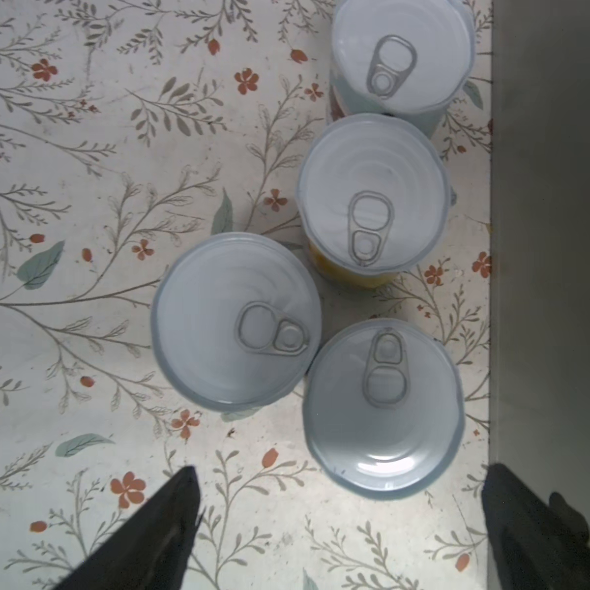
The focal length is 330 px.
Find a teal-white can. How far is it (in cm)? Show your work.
Location: (401, 44)
Opposite edges: (332, 63), (471, 69)
Size in pixels = √((471 - 332)² + (69 - 63)²) = 139 px
True size ≈ 7.1 cm
Distance = focal length × true size / size in pixels = 330 × 7.1 / 139 = 16.9 cm
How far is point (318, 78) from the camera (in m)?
0.227
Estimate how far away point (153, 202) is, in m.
0.211
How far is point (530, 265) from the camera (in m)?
0.183
